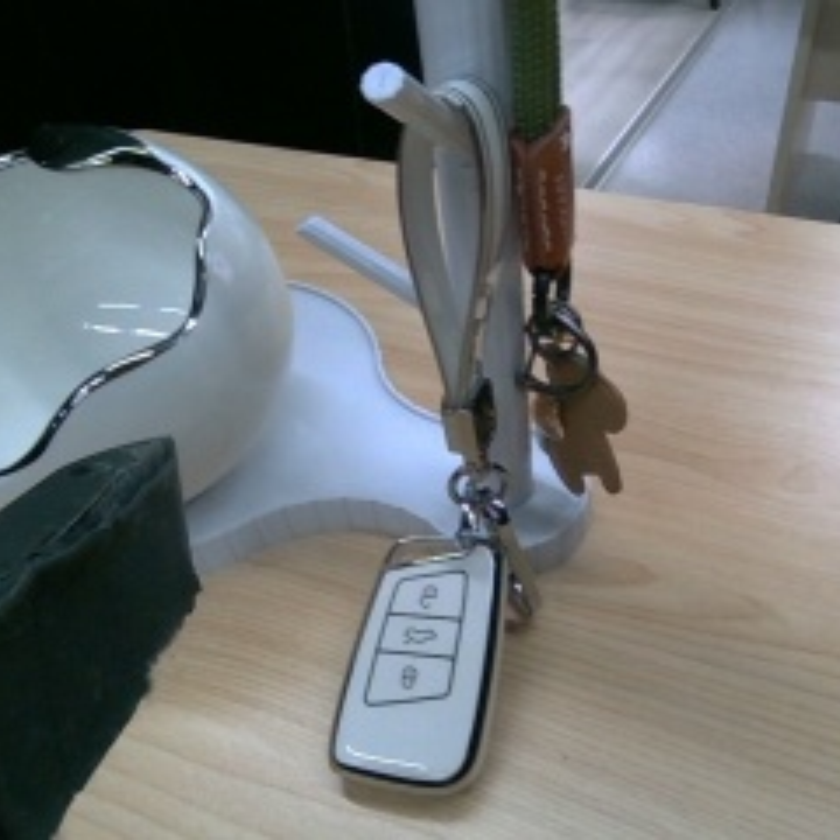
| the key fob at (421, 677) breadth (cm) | 3.9 |
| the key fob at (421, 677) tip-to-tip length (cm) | 6.5 |
